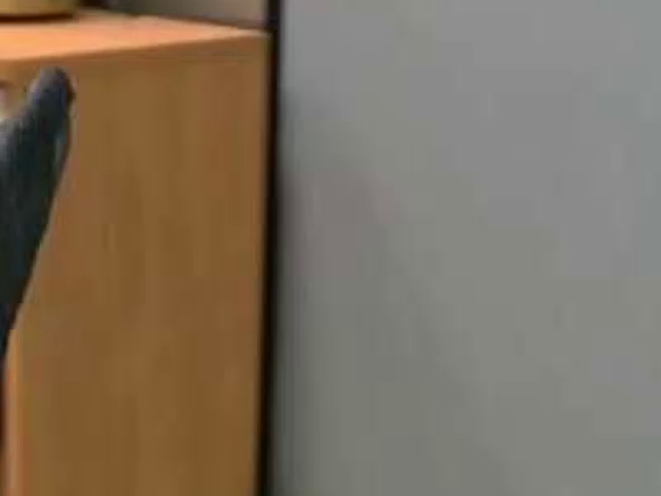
Q: Give the depth of the surface at (x=104, y=121) relative to the camera.
A: Estimated at 25.5 in.
Q: Where along the depth axis is the surface at (x=348, y=312), counting from the camera?
A: The depth is 35.7 in.
Q: Tell me the distance from the viewpoint to the surface at (x=282, y=299).
A: 36.9 in, roughly.
Q: From where this photo was taken, how far away is the surface at (x=239, y=379)?
A: Looks like 34.4 in.
